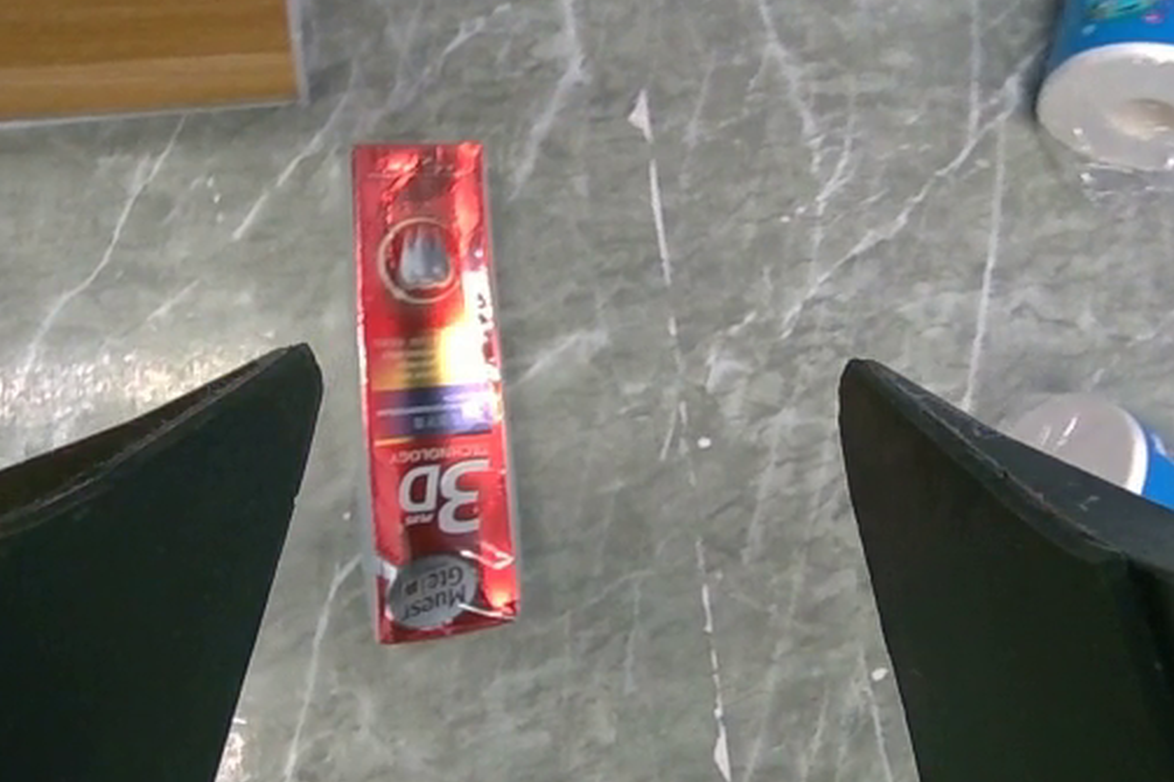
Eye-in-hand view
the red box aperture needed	55 mm
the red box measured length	194 mm
